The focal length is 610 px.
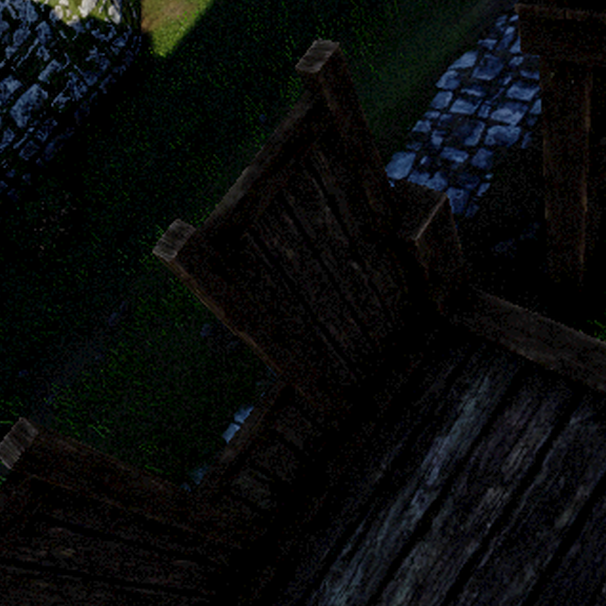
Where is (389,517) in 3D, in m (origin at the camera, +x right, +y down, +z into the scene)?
(0.55, 1.38, 3.79)

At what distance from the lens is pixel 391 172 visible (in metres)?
8.41

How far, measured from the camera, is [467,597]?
341 centimetres

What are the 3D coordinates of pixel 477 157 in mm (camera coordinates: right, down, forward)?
(2166, -1765, 7868)

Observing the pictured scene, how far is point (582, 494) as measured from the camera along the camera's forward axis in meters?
3.48

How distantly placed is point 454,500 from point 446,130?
5771mm

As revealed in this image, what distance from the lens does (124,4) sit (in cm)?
1724

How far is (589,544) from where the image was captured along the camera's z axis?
3340mm

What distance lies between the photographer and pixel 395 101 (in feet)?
31.5

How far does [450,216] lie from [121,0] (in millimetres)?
16459

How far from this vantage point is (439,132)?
8300 millimetres

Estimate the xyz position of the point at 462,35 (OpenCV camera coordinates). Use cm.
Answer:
(228, -380, 927)

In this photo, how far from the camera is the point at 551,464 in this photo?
362 cm

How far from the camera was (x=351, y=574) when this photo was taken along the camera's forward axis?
146 inches
